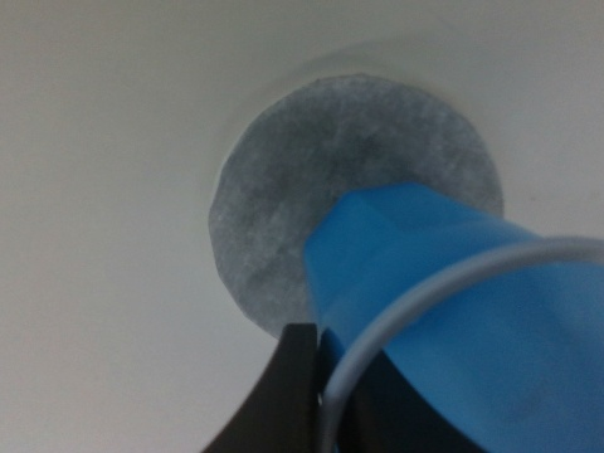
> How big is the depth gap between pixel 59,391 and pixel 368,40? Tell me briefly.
Pixel 59,391 is 0.031 metres farther back.
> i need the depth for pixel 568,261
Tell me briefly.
Maybe 0.170 metres.
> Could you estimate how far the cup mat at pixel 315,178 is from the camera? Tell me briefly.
Approximately 0.161 metres.
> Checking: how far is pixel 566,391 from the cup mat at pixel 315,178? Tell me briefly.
Roughly 0.103 metres in a straight line.
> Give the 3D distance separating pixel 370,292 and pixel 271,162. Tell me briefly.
My estimate is 0.047 metres.
